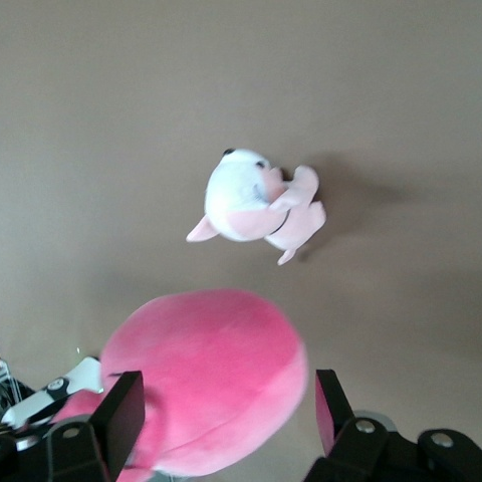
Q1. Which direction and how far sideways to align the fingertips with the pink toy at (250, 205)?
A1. Right by 0.009 m.

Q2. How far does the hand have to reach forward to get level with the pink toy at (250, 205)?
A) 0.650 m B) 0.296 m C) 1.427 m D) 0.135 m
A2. B

